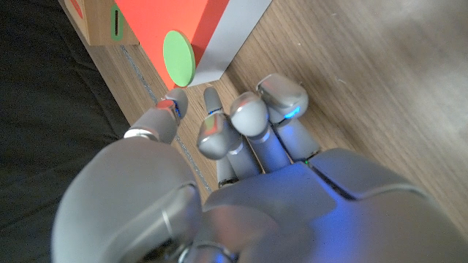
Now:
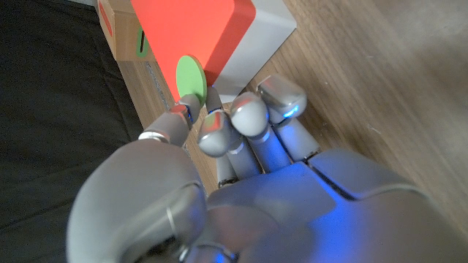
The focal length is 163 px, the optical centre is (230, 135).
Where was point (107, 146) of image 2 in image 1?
[90, 141]
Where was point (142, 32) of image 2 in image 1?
[116, 11]
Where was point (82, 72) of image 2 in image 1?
[50, 65]
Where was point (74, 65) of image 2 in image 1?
[39, 58]
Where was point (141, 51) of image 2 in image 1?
[116, 33]
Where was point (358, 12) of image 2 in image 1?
out of view
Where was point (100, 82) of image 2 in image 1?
[72, 75]
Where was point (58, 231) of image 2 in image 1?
[50, 230]
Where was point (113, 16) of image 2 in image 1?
out of view
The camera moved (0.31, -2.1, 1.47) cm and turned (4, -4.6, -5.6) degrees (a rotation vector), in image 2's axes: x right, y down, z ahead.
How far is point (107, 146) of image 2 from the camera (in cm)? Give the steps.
Same point in image 1: (90, 141)
Lens distortion: small
Without the rotation = (90, 141) rotated by (-4, 4.6, 5.6) degrees = (111, 139)
Parallax in y = 139 - 146 = -7 px, too small to triangulate
Estimated depth ≈ 56.6 cm
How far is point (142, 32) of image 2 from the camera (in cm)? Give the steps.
Same point in image 1: (116, 11)
Lens distortion: small, but non-square pixels can throw off triangulation
Estimated depth ≈ 29.7 cm
